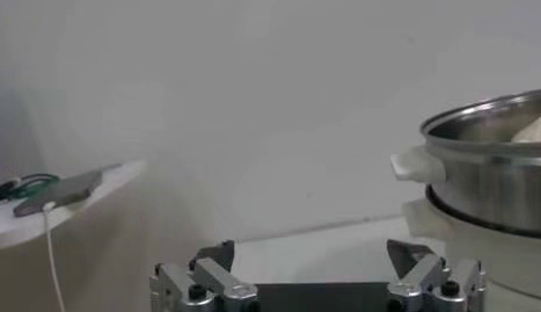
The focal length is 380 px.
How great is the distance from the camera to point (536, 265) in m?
0.278

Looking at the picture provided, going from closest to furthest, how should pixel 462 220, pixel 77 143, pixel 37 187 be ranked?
pixel 462 220, pixel 37 187, pixel 77 143

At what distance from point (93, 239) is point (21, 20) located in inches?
18.23

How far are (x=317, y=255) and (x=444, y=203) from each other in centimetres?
33.2

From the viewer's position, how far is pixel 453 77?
0.666 meters

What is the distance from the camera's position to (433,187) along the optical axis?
38.0cm

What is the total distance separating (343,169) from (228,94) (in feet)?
0.867

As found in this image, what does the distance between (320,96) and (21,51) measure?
0.600 meters

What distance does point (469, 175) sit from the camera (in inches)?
12.10

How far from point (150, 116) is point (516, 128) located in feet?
2.064

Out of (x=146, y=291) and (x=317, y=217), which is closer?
(x=317, y=217)

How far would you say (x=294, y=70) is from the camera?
708mm

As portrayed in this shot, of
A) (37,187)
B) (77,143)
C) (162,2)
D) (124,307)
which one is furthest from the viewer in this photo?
(124,307)

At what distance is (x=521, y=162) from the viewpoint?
263mm

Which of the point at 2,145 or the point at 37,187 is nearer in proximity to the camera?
the point at 37,187

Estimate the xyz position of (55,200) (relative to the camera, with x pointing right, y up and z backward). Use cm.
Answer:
(-25.4, -5.2, -46.2)

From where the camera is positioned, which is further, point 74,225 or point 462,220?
point 74,225

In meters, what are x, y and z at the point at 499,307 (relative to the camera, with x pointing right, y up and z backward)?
(0.199, -0.131, -0.316)

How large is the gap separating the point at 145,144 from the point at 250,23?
0.317 m

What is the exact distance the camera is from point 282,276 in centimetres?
61.3

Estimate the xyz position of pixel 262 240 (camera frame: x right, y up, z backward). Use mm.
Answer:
(-15, -169, -766)

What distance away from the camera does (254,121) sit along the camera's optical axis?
2.426ft

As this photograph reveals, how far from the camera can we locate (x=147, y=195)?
0.804m
